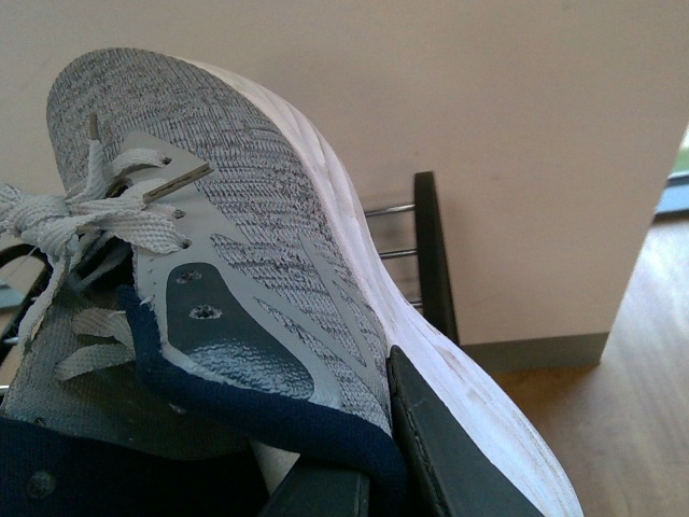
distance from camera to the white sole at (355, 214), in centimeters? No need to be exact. 14
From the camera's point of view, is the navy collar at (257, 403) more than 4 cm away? Yes
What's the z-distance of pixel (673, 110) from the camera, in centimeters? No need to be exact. 39
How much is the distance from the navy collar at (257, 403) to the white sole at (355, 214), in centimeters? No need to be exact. 9
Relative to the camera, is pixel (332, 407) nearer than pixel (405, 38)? Yes
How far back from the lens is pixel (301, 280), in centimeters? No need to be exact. 9
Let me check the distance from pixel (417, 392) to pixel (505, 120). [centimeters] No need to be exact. 38
